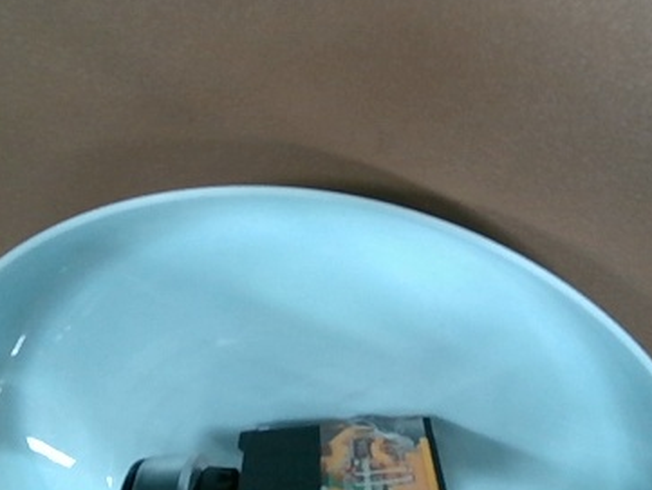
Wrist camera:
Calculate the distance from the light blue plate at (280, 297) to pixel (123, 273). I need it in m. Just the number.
0.035
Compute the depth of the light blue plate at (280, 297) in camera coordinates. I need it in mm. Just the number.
150
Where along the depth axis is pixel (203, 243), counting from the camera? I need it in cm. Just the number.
14.7
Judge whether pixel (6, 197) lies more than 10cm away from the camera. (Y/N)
Y
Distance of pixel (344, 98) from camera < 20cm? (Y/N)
Y
